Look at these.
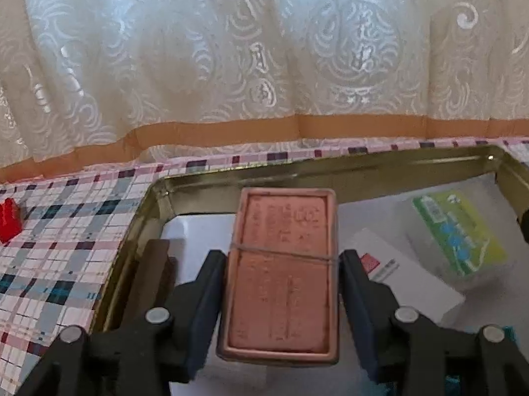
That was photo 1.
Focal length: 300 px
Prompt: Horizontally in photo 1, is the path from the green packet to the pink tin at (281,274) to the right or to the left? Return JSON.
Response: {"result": "left"}

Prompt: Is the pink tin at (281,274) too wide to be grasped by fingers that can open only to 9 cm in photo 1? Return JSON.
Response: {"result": false}

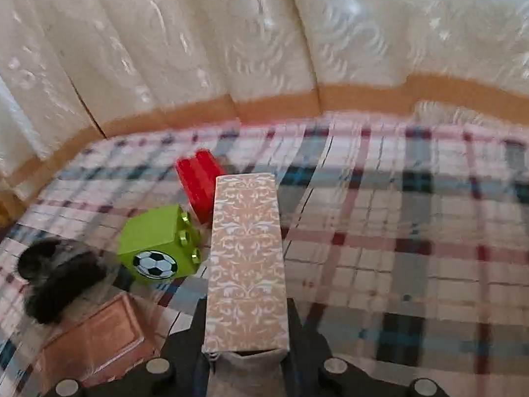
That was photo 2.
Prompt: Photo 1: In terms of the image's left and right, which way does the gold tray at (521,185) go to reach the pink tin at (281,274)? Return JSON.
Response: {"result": "left"}

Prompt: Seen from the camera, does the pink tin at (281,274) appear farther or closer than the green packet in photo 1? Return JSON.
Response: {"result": "closer"}

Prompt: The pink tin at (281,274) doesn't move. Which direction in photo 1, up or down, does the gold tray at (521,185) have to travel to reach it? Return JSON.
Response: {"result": "down"}

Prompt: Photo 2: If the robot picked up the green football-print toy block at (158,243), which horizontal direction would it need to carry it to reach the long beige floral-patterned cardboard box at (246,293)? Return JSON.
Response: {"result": "right"}

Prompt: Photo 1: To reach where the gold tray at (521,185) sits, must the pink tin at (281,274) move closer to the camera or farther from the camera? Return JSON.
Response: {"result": "farther"}

